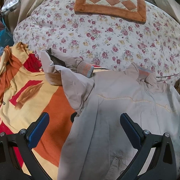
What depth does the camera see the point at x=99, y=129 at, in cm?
Estimated at 14.1 cm.
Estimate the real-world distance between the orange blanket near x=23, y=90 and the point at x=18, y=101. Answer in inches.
2.8 in
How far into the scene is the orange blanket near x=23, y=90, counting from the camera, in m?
Roughly 0.260 m from the viewpoint.
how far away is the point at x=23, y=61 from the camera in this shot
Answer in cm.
Somewhere near 31.7 cm.
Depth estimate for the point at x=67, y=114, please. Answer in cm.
Somewhere near 18.9 cm.
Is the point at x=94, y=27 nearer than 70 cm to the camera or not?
yep
